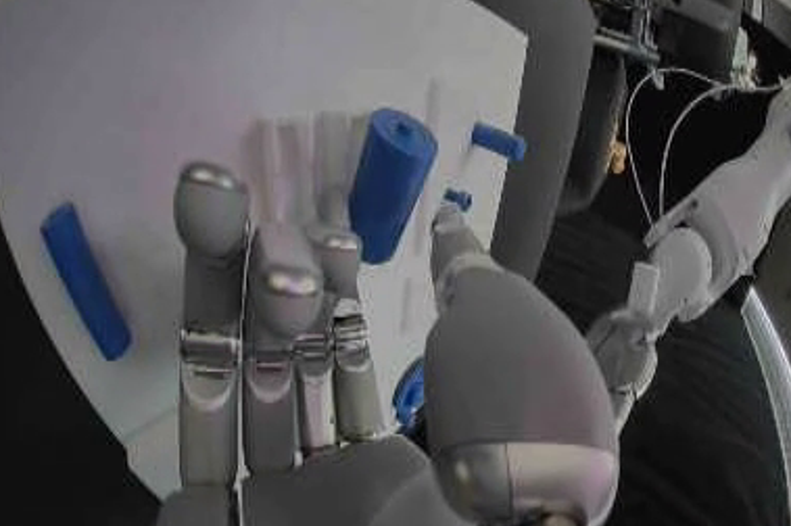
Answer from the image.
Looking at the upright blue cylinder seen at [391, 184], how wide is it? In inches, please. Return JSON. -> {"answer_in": 1.2}
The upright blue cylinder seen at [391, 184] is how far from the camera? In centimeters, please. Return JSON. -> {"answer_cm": 12.4}
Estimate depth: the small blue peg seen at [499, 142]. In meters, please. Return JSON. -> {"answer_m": 0.190}
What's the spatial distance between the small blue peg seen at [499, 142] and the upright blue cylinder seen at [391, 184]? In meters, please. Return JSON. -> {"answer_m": 0.116}
